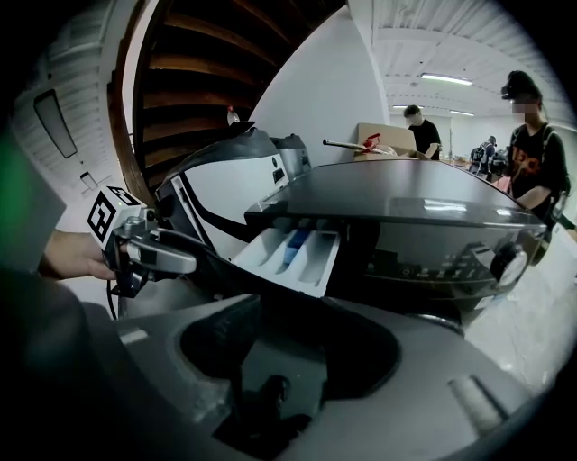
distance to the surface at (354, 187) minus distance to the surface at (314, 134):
-1100 mm.
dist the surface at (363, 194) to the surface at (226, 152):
465 mm.
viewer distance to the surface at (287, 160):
1054 mm.
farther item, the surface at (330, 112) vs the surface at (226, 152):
The surface at (330, 112).
